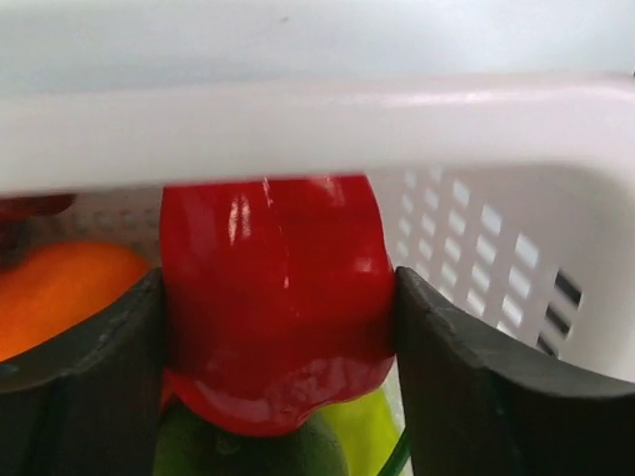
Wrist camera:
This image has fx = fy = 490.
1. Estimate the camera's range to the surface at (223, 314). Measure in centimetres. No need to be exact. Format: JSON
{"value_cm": 12}
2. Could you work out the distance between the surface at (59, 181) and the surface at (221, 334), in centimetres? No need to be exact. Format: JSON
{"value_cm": 6}
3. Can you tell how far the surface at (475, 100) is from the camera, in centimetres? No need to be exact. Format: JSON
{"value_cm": 7}
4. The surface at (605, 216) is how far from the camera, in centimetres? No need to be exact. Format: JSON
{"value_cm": 8}
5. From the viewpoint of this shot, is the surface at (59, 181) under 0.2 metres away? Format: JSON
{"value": true}
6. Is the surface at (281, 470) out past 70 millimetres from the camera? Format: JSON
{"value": true}
